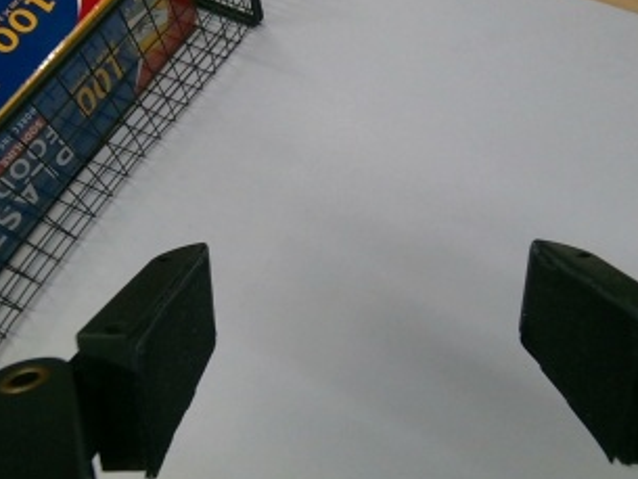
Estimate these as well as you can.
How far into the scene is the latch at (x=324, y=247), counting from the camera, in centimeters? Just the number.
not found
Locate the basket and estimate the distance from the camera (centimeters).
(x=139, y=113), 25.5 cm
